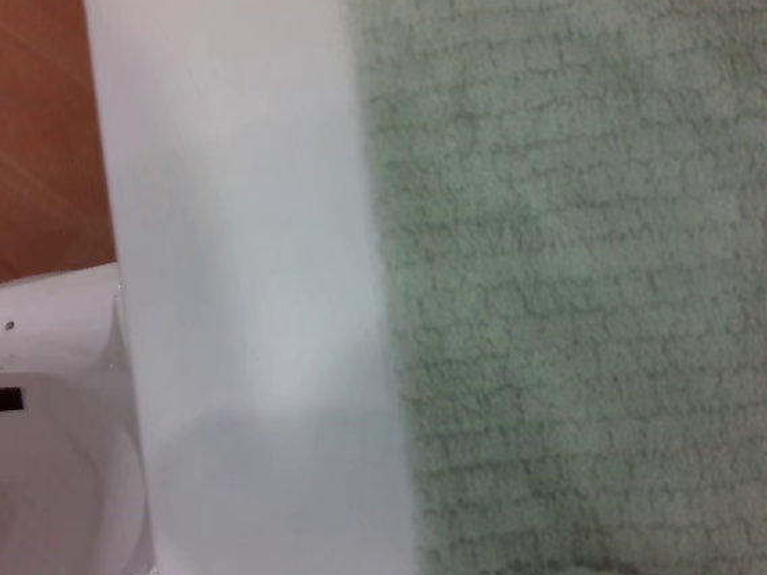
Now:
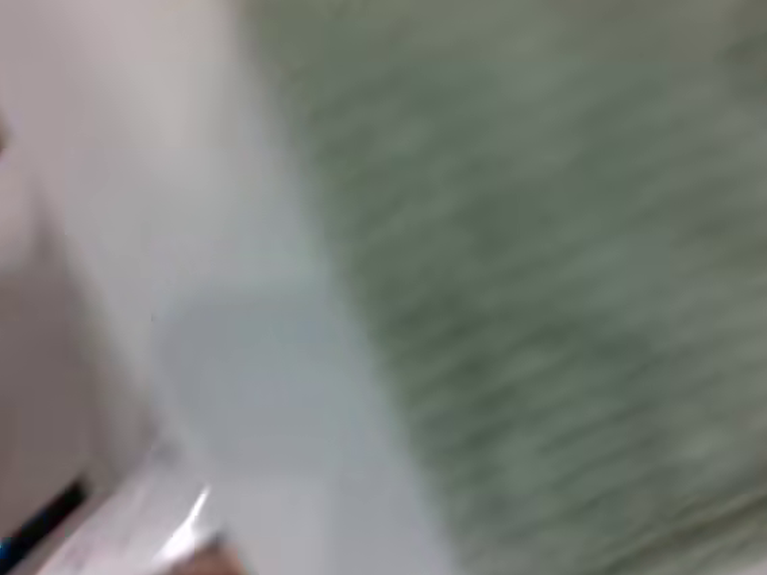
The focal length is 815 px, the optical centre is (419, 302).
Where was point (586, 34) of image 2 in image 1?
[706, 466]
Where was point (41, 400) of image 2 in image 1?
[35, 516]
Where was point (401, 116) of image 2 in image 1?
[503, 473]
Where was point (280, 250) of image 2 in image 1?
[340, 551]
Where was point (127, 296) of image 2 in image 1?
[177, 538]
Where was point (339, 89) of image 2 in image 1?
[454, 427]
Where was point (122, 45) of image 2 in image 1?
[272, 314]
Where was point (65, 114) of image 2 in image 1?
[196, 352]
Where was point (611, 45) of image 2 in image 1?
[727, 485]
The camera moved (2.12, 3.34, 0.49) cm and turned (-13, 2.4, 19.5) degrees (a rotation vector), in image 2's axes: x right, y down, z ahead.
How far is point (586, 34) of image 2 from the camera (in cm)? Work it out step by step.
In image 1: (706, 466)
Lens distortion: small
Without the rotation = (706, 466) rotated by (13, -2.4, -19.5) degrees = (673, 185)
Parallax in y = 185 − 34 = 151 px
Pixels from centre = 185 − 302 = -117 px
Depth = (focal length × move down − pixels from centre × move ahead) / parallax = (815 × 3.34 − (-117) × 0.49) / 151 = (2722.1 − (-57.33)) / 151 = 2779.43 / 151 = 18.4 cm
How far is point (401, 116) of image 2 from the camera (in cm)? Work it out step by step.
In image 1: (503, 473)
Lens distortion: small
Without the rotation = (503, 473) rotated by (13, -2.4, -19.5) degrees = (488, 258)
Parallax in y = 258 − 116 = 142 px
Pixels from centre = 258 − 302 = -44 px
Depth = (focal length × move down − pixels from centre × move ahead) / parallax = (815 × 3.34 − (-44) × 0.49) / 142 = (2722.1 − (-21.56)) / 142 = 2743.66 / 142 = 19.3 cm
